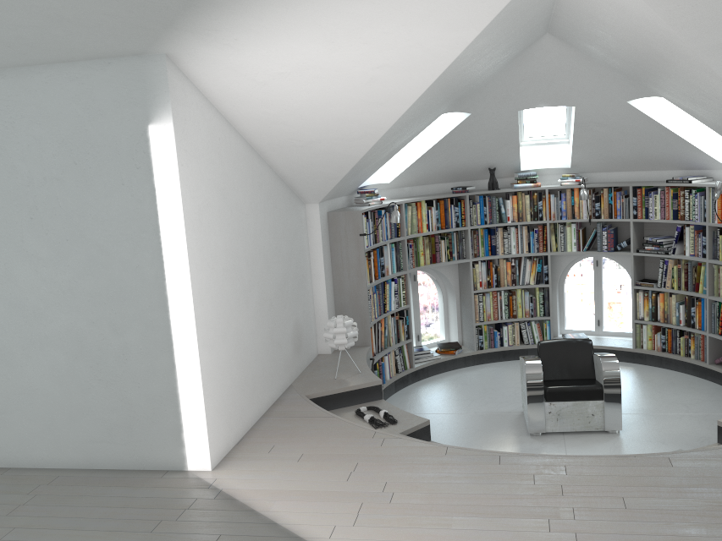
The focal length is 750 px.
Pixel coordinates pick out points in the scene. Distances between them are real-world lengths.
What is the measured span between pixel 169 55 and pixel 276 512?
8.93ft

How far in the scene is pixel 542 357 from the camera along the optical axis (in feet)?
23.2

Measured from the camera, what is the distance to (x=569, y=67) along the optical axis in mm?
6982

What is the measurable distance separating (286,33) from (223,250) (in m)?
1.63

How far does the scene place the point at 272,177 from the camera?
6.23m

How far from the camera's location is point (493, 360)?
8.95 m

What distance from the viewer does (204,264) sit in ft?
15.9

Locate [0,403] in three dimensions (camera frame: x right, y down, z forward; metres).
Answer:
(-2.41, 0.89, 5.10)

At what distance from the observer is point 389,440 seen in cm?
511

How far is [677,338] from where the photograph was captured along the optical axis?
813 centimetres

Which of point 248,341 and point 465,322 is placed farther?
point 465,322

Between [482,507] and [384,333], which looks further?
[384,333]

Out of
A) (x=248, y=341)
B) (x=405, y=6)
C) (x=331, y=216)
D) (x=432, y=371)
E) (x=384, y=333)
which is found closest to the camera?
(x=405, y=6)

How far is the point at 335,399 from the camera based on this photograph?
6288 millimetres

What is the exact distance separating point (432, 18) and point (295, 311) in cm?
335

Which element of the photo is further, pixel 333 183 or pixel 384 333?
pixel 384 333

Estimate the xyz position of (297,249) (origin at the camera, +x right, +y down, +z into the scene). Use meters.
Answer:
(-0.57, -0.19, 6.82)

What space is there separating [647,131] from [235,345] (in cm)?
483

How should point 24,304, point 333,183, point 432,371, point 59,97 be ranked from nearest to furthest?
point 59,97
point 24,304
point 333,183
point 432,371

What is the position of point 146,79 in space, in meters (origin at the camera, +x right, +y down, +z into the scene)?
(-1.28, -1.14, 4.47)

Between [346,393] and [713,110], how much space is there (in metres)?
3.75

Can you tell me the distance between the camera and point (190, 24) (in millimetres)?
4113

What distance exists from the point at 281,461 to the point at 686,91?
13.4 ft
